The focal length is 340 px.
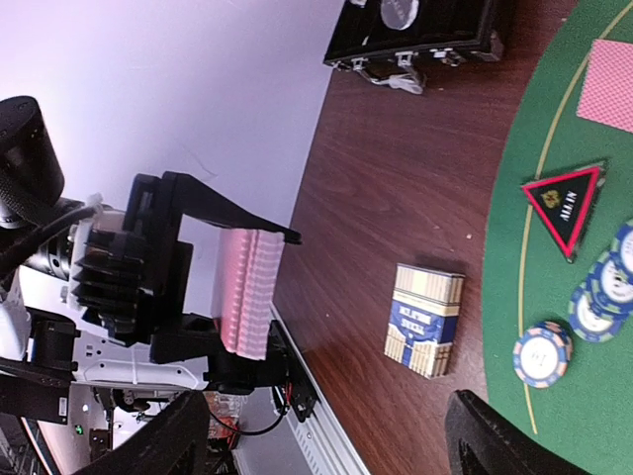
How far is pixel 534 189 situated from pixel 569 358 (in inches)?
4.53

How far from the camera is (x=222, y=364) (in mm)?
447

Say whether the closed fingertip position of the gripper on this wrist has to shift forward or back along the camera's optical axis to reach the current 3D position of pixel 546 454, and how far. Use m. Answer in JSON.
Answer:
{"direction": "back", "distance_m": 0.040}

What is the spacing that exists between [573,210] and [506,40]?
6.37 inches

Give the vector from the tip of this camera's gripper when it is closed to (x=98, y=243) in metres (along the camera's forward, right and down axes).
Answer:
(0.003, -0.076, -0.052)

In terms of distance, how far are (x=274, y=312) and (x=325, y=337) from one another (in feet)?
0.67

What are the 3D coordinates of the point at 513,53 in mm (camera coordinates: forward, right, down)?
(223, 162, -153)

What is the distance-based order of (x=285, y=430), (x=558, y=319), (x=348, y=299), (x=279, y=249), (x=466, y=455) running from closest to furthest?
(x=466, y=455), (x=279, y=249), (x=558, y=319), (x=348, y=299), (x=285, y=430)

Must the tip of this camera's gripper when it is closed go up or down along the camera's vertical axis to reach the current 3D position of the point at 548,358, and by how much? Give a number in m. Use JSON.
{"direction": "down", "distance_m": 0.024}

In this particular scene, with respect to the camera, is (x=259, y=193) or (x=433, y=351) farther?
(x=259, y=193)

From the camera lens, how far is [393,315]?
30.7cm

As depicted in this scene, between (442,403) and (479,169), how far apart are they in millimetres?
205

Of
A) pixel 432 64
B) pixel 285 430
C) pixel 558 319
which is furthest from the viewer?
pixel 285 430

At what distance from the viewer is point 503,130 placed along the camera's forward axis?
0.23 metres

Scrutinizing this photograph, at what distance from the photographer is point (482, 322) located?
0.783 feet

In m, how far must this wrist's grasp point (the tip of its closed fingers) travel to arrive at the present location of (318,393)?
0.39

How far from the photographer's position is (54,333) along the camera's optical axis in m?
0.33

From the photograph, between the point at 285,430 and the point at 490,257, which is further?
the point at 285,430

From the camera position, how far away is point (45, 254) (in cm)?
16.6

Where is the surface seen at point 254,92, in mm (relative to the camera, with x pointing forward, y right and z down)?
(539, -116, -246)

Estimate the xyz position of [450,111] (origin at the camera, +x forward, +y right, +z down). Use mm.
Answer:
(290, 123, -118)

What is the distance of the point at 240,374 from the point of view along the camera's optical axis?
1.501 feet

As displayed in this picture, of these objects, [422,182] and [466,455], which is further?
[422,182]

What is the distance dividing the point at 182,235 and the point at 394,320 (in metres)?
0.45

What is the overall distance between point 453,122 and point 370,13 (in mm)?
234

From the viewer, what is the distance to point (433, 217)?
0.30 m

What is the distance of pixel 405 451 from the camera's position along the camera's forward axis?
0.934 ft
